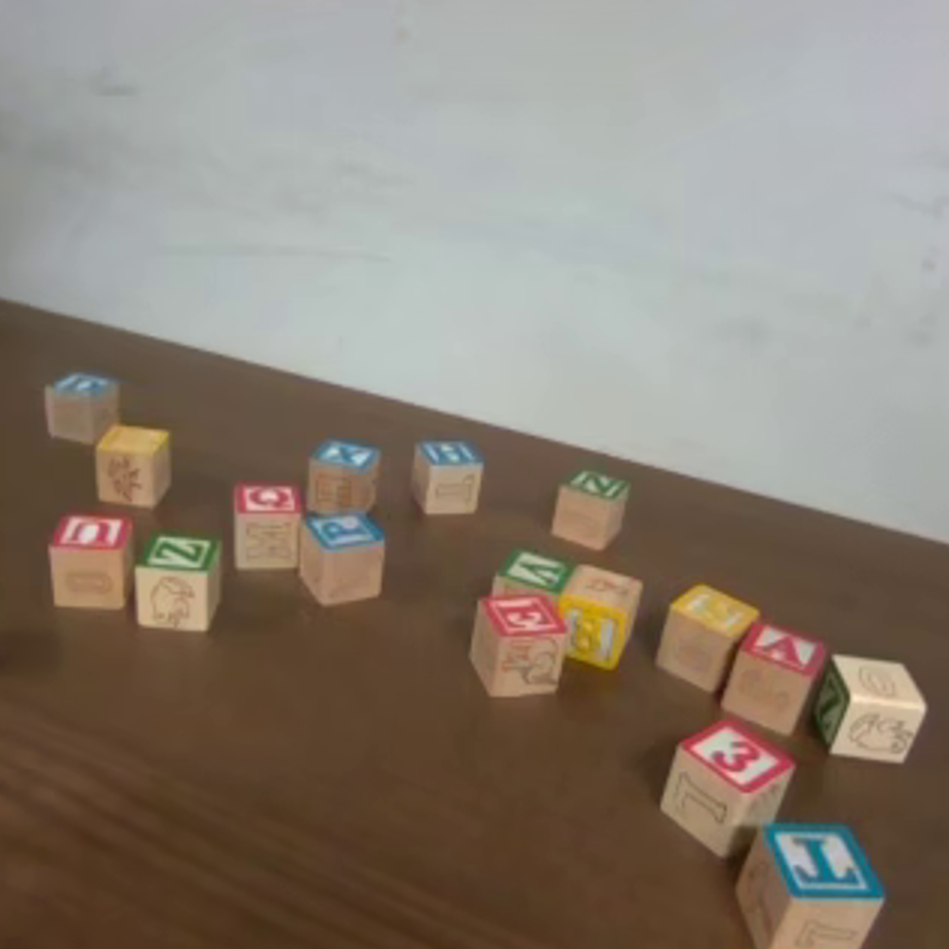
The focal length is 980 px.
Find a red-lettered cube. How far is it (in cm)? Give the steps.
Position in the image: (521, 626)
Endpoints: (519, 596), (519, 695)
Span in pixels = 695 - 596 = 99 px
Physical span ~ 4.1 cm
Depth = focal length * physical span / span in pixels = 980 * 4.1 / 99 = 40.6 cm
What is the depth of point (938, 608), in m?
0.51
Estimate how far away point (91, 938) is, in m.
0.28
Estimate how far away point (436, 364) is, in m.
0.66
